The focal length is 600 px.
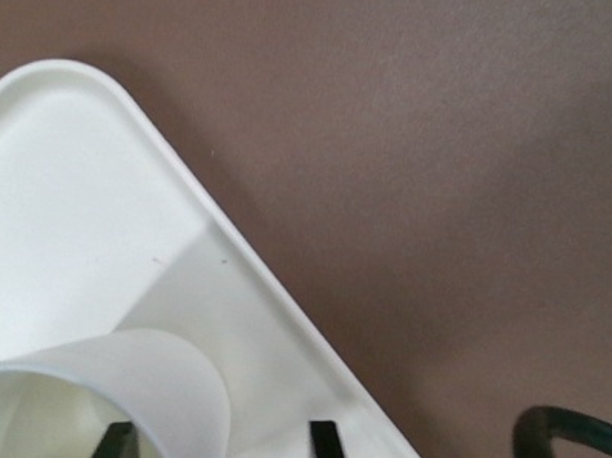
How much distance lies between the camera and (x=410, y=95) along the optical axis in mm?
194

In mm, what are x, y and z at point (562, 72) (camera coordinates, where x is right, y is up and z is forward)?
(79, 49, 190)

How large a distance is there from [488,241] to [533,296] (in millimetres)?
22

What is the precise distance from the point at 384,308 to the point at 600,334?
68 millimetres

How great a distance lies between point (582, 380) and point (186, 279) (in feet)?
0.432

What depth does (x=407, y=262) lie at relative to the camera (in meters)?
0.197

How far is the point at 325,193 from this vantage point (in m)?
0.197

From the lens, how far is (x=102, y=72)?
0.628 feet

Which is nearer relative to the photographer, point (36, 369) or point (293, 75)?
point (36, 369)

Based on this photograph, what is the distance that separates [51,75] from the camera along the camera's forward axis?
0.628 feet

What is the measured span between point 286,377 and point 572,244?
0.101 m

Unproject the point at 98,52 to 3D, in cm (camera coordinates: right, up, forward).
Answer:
(-7.2, 6.1, 20.0)

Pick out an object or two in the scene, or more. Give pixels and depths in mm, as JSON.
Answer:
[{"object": "cup", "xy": [40, 431], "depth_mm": 184}]

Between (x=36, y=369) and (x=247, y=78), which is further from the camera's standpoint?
(x=247, y=78)

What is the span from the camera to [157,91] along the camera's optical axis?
200mm

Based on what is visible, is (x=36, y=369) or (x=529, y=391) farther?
(x=529, y=391)

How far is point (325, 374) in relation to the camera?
0.196 metres

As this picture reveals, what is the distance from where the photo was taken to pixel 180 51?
0.198 meters
